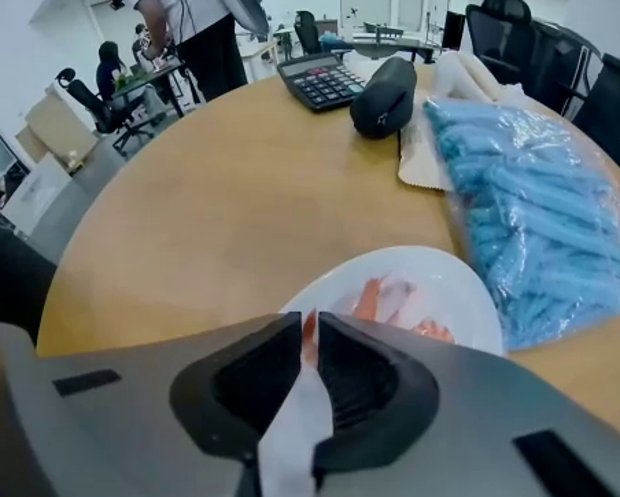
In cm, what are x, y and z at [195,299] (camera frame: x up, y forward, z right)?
(-3.9, 14.0, -8.2)

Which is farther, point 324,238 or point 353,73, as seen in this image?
point 353,73

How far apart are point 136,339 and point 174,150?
24.4 cm

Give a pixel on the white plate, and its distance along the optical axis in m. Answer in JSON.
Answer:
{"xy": [453, 283], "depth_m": 0.111}

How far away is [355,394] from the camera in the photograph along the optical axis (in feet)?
0.272

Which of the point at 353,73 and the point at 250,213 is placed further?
the point at 353,73

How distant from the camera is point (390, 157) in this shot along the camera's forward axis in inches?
7.30

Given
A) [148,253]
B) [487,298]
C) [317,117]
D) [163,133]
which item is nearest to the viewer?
[487,298]

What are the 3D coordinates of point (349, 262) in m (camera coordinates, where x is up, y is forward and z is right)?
(-0.009, 0.124, 0.023)

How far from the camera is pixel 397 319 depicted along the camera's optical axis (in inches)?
4.46

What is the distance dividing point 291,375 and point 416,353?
6.8cm

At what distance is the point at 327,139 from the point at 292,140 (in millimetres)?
40

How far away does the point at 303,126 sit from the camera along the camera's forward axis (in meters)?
0.227

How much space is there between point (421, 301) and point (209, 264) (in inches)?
5.86

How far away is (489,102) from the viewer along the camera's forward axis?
0.180m

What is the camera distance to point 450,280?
11.2cm

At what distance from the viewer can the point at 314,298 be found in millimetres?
130

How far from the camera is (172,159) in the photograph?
0.229 meters
